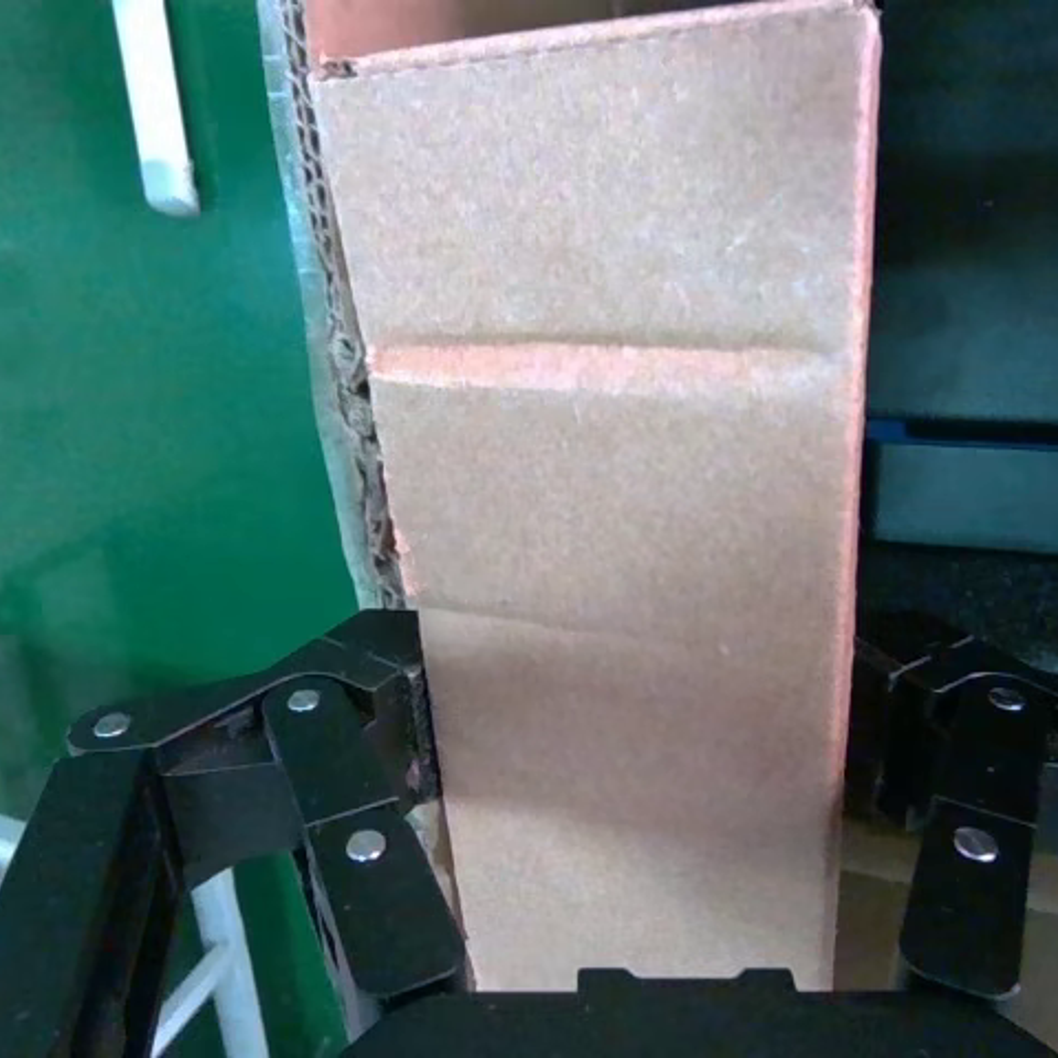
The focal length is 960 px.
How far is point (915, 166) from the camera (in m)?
0.347
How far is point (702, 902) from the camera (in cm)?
13.3
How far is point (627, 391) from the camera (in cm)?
11.3
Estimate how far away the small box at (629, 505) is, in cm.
12.0
